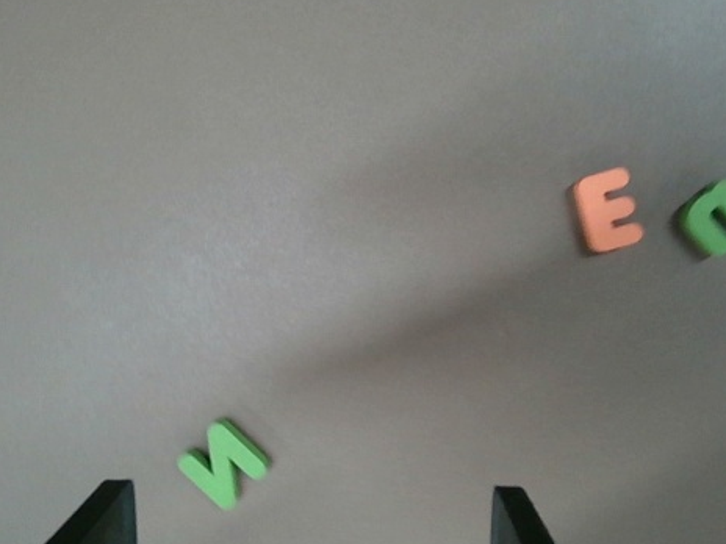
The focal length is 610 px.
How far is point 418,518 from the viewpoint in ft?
0.889

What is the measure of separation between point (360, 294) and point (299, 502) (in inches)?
3.92

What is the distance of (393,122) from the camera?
0.847 ft

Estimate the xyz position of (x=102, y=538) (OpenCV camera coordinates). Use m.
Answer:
(-0.057, 0.059, 0.130)

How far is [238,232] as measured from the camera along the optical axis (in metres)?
0.265

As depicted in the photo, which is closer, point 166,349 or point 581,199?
point 581,199

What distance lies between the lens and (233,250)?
266mm

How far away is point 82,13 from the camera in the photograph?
26.0cm

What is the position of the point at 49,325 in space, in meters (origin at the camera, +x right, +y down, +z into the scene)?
(-0.143, 0.025, 0.272)

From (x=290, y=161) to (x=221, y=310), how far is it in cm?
7.2

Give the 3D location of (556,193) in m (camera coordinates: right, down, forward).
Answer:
(0.081, -0.033, 0.257)

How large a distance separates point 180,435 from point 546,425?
0.164m

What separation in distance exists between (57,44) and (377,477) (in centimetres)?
23.7

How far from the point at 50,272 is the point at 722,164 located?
294 millimetres

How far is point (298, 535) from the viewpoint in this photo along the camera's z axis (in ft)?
0.900

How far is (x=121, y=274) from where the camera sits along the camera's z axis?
26.9 cm

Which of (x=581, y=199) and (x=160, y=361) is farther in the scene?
(x=160, y=361)

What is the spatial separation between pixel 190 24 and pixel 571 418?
237mm

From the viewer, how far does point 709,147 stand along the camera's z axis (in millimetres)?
253

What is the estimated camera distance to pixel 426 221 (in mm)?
261
